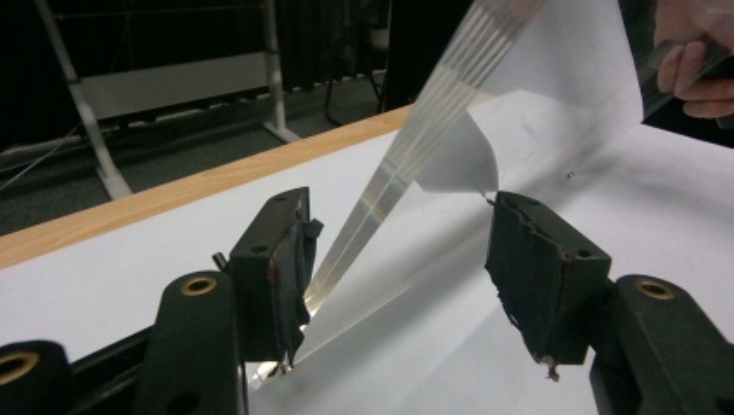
[request] I'm wondering how far the point at (696, 102) is from the point at (213, 26). (in centimeters)
[reply] About 187.9 centimeters, straight-line.
[request] Estimate how far from the lens the point at (167, 211) is. (in centimeters)
[reply] 33.3 centimeters or so.
[request] Determine whether the point at (627, 215) is located at a distance greater than 60 centimeters from the camera. (Y/N)
[reply] N
